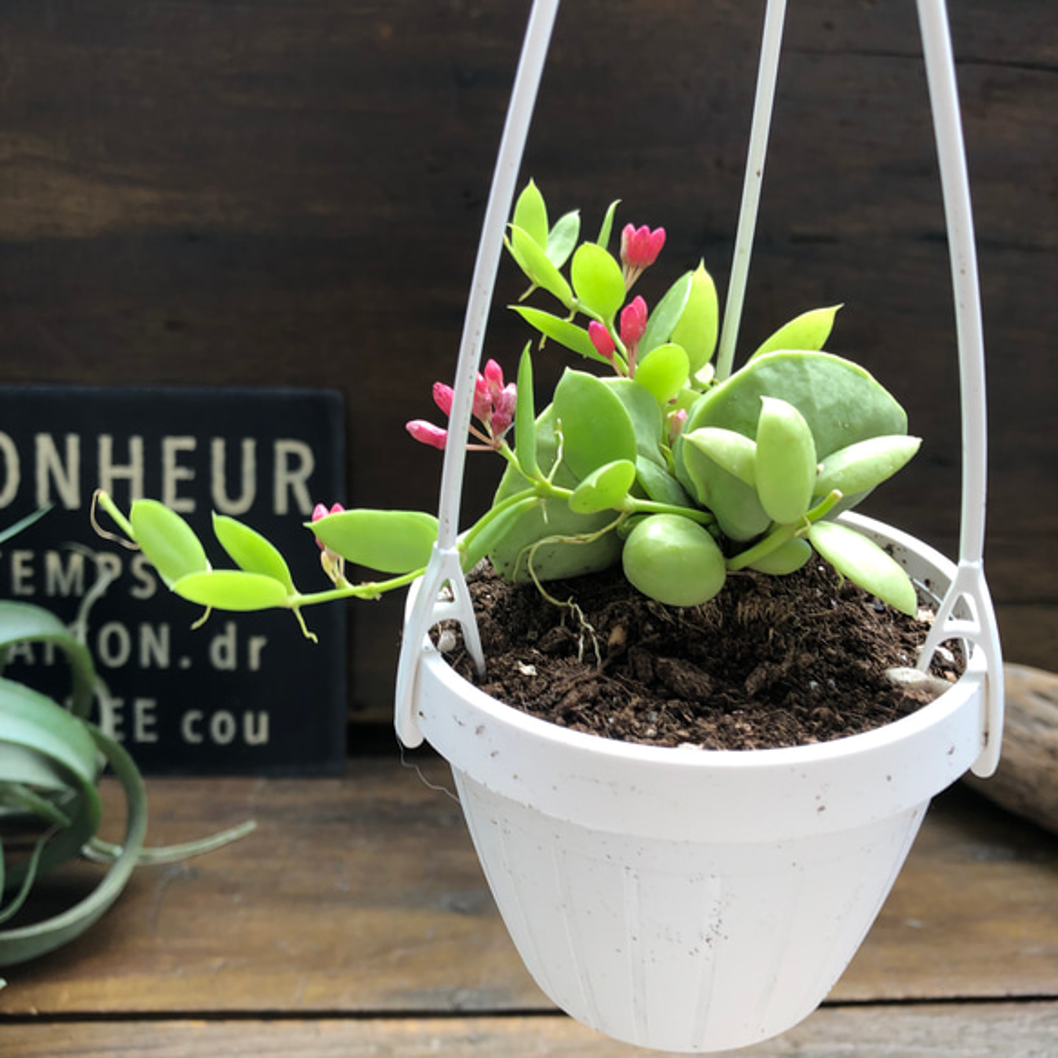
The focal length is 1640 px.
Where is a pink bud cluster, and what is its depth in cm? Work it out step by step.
Location: (483, 411)
Opposite edges: (414, 438), (516, 392)
Size in the image = √((516 − 414)² + (438 − 392)²) = 112 px
Real size ≈ 2.8 cm
Depth = focal length × real size / size in the image = 1640 × 2.8 / 112 = 41.0 cm
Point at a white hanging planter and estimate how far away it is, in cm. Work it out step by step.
Location: (695, 848)
Opposite edges: (489, 875), (979, 755)
Size in the image = √((979 − 489)² + (875 − 755)²) = 504 px
Real size ≈ 12.2 cm
Depth = focal length × real size / size in the image = 1640 × 12.2 / 504 = 39.7 cm
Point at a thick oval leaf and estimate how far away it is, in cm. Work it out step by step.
Location: (380, 538)
Opposite edges: (307, 527), (432, 543)
Size in the image = √((432 − 307)² + (543 − 527)²) = 126 px
Real size ≈ 3.1 cm
Depth = focal length × real size / size in the image = 1640 × 3.1 / 126 = 40.3 cm
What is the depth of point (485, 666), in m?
0.43
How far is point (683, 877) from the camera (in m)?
0.39
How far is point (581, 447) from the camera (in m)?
0.40
